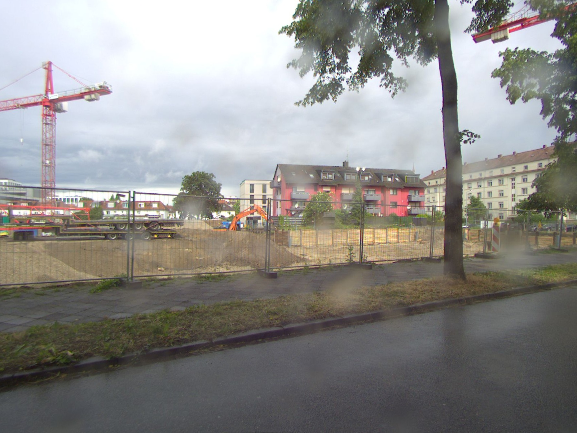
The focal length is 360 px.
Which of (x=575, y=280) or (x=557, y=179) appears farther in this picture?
(x=557, y=179)

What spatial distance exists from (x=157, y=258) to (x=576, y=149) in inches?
1116

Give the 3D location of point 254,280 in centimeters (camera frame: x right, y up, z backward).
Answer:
(-82, -146, -839)

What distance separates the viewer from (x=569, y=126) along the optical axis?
17.5 metres

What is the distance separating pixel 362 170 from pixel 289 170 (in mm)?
16490

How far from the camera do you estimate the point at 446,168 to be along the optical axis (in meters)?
8.31

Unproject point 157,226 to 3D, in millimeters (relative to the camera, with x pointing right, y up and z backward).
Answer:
(-12207, -895, -32560)

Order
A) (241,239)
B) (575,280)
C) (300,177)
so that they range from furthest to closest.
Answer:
(300,177) > (241,239) > (575,280)

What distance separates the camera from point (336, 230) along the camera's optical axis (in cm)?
5627

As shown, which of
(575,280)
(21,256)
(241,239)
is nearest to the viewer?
(575,280)

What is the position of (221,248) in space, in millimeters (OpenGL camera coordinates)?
(-6324, -2916, -33191)

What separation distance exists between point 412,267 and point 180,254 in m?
24.1

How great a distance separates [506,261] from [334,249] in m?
30.4

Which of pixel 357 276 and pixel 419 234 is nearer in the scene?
pixel 357 276

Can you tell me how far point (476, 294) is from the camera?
302 inches

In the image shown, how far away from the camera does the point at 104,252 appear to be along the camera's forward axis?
27.8 meters

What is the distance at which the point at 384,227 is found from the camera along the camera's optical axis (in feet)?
206

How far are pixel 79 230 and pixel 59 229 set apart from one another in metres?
1.47

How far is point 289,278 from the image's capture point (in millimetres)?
8757

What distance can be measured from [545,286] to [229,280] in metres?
7.74

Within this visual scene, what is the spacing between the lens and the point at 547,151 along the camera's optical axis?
18017 millimetres

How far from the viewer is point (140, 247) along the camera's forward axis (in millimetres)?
29551

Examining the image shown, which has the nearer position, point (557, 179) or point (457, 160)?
point (457, 160)
